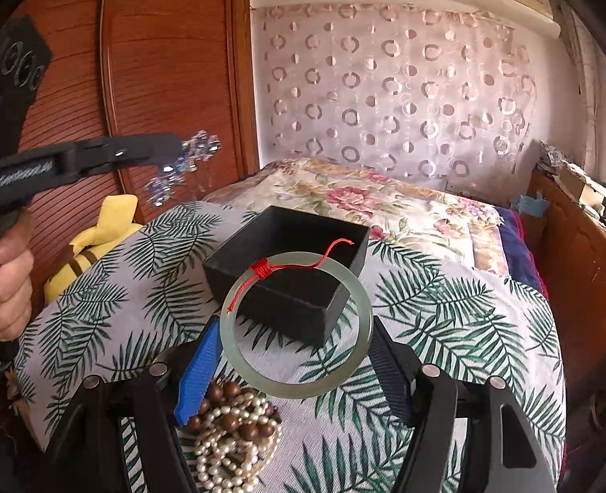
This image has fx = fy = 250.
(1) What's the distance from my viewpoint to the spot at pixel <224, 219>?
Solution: 0.403 m
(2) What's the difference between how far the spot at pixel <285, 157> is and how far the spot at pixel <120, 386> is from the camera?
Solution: 2.186 m
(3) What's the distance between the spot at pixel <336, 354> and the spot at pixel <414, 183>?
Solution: 1.998 m
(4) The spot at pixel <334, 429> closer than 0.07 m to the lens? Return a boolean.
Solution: false
